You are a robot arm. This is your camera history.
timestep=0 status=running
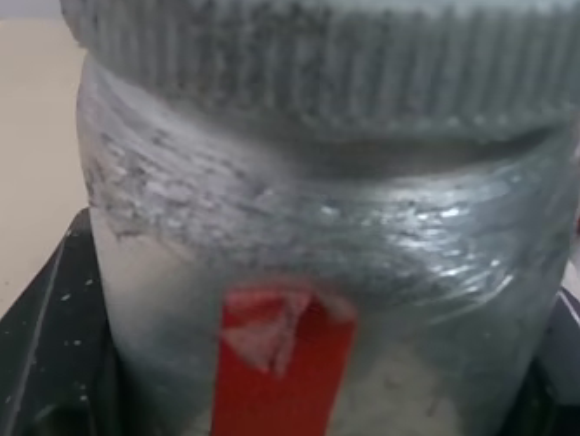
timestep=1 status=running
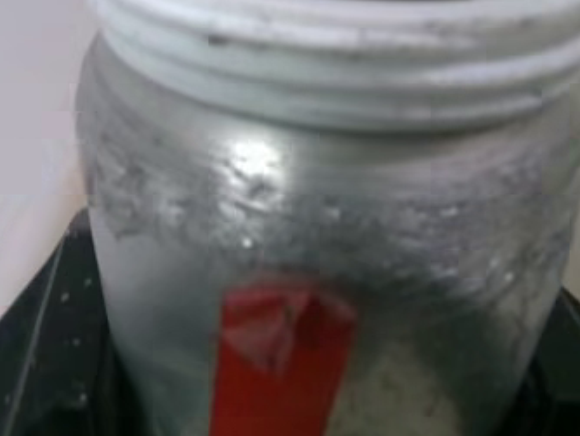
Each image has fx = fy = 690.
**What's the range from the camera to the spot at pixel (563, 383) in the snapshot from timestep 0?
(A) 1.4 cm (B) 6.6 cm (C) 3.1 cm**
B

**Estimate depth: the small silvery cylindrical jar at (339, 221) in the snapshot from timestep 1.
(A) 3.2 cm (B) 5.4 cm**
B

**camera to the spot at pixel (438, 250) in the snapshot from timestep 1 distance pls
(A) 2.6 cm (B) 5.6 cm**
B

